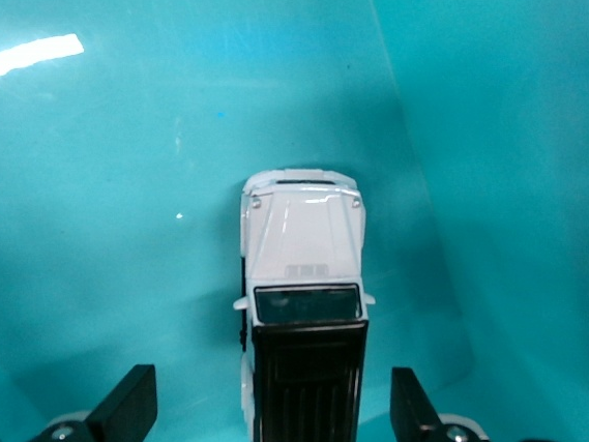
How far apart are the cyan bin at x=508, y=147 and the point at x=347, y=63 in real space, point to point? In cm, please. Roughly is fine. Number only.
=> 8
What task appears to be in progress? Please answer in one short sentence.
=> A gripper appears to be positioned to pick up or release a toy vehicle.
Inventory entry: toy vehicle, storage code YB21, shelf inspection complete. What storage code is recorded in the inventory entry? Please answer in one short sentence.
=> The recorded storage code is YB21.
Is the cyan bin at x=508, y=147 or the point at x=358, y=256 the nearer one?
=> cyan bin at x=508, y=147
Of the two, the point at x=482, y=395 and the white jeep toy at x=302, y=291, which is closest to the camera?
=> white jeep toy at x=302, y=291
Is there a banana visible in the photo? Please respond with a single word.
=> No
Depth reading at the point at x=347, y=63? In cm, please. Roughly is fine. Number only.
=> 17
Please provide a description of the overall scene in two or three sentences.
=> A toy vehicle with a white body and a black roof rests on a smooth turquoise surface that appears to be the inside of a bin. Two black gripper fingers extend into view from the bottom edge, one on each side of the vehicle. A bright reflection of light is visible in the upper left corner.
